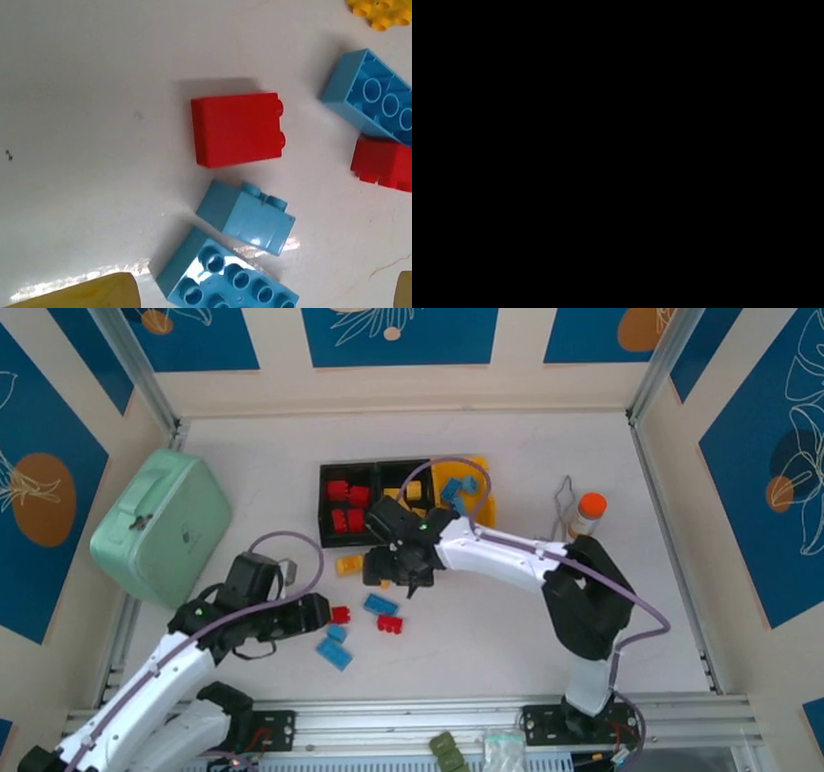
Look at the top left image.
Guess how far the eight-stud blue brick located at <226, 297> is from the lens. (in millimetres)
~171 mm.

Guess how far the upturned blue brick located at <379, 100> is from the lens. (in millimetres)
~203 mm.

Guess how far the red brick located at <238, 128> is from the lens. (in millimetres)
~170 mm.

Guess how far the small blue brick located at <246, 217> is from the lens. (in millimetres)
~157 mm.

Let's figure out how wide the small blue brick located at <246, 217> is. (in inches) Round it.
~1 in.

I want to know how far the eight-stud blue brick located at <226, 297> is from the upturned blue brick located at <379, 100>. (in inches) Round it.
~5 in.

